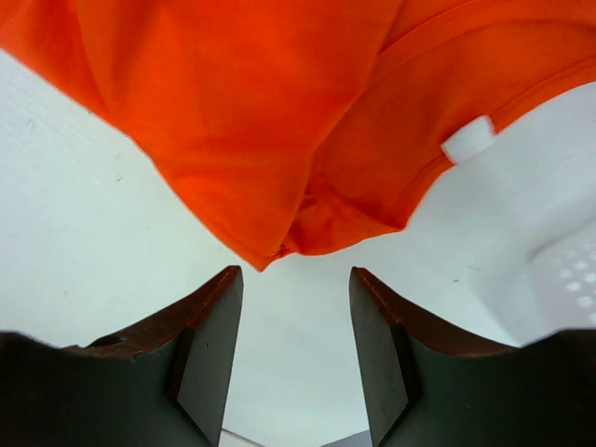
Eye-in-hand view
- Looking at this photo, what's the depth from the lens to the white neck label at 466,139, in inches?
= 8.1
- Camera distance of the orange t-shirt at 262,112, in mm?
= 172
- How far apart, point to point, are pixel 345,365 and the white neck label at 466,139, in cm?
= 24.8
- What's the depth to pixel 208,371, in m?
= 0.096
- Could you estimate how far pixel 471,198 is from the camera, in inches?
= 9.3
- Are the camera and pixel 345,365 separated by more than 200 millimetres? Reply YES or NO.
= YES
